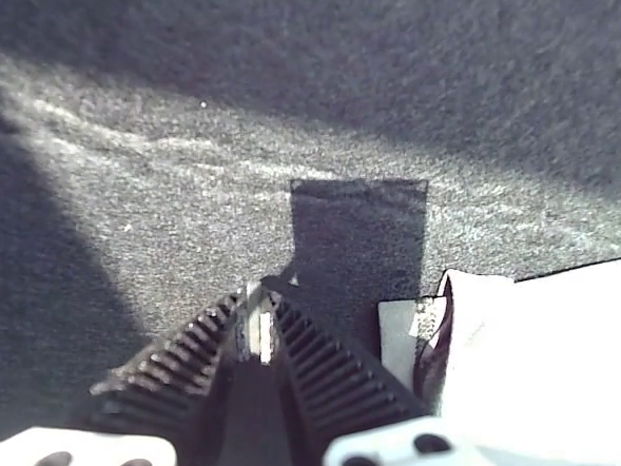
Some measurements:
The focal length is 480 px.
### Say how far the surface at (93, 171) is from the surface at (102, 447).
Around 0.082 m, point to point.

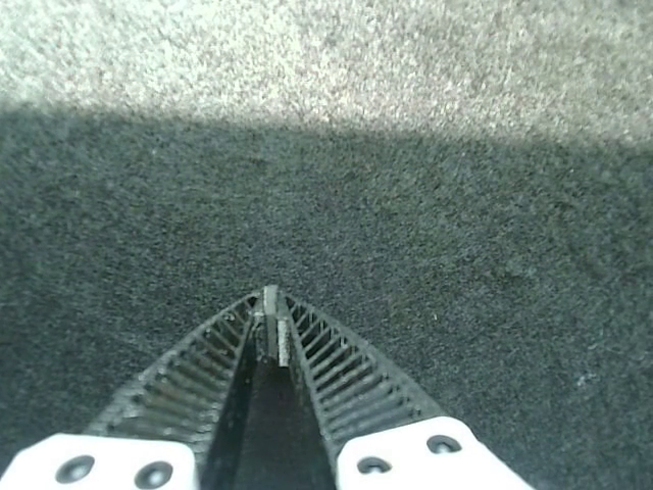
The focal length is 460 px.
### Say how far the surface at (165, 374) is from the surface at (26, 173).
Around 0.076 m, point to point.

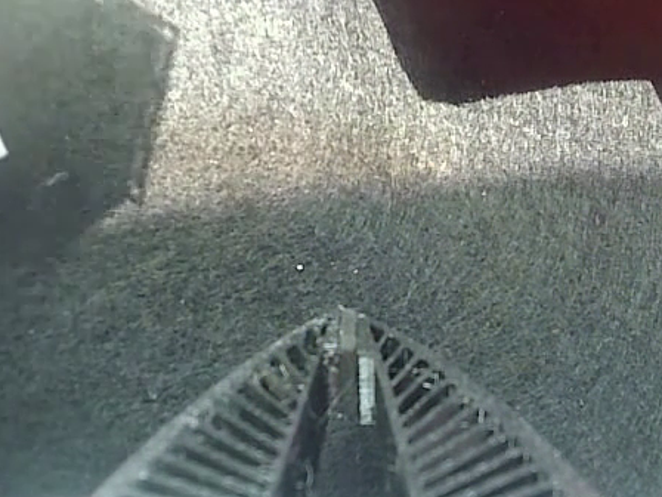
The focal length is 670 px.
### Say how far the surface at (321, 25) is from the surface at (194, 326).
Around 0.077 m, point to point.

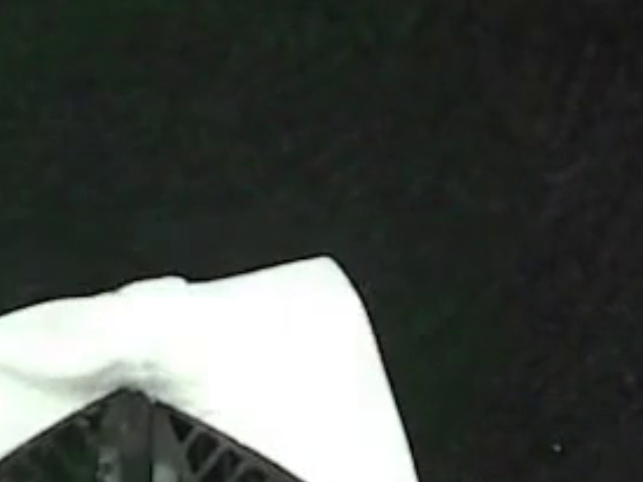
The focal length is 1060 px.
### Say how far the surface at (429, 162) is from the surface at (22, 66).
Around 0.058 m, point to point.

